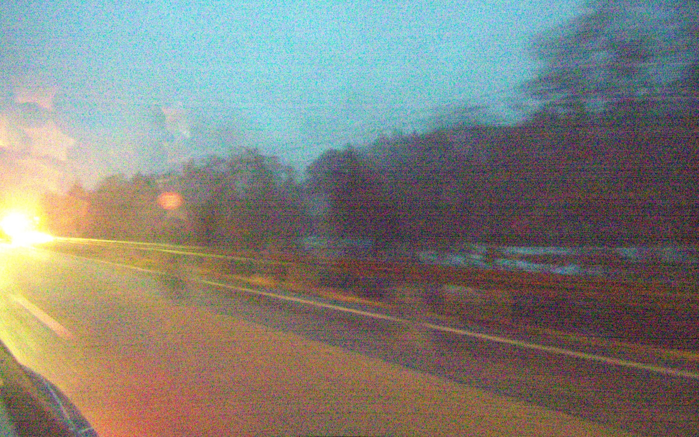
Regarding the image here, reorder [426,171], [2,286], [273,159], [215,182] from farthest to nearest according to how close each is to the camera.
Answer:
[273,159]
[215,182]
[426,171]
[2,286]

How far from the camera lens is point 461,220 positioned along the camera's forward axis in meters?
26.8

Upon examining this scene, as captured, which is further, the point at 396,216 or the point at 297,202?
the point at 297,202

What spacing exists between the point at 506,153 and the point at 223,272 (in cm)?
3459

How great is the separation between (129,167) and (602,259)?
845 inches

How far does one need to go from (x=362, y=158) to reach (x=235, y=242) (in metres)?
30.6

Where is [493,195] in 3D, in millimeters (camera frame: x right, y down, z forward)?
(10568, -1468, 25671)

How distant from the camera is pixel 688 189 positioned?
19.0 meters

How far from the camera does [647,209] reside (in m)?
18.7

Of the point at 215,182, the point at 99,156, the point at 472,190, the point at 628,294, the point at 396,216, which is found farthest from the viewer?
the point at 215,182

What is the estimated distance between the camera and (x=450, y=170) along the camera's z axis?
3021 centimetres

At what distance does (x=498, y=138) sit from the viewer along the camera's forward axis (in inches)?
953

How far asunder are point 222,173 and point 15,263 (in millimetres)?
36979

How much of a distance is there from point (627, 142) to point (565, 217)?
668 cm

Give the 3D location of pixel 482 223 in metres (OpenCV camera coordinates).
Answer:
(11.10, 0.44, 29.09)

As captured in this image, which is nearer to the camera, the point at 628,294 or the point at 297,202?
the point at 628,294

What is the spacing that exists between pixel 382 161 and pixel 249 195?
955 inches

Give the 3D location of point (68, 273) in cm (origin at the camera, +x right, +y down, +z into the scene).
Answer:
(-862, 171, 1139)

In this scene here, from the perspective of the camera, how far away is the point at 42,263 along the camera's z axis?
1490 cm

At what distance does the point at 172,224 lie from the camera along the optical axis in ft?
154

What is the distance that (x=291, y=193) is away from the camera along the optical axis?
184 ft

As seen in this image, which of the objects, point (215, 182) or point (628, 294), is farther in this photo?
point (215, 182)

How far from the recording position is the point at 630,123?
61.3 ft
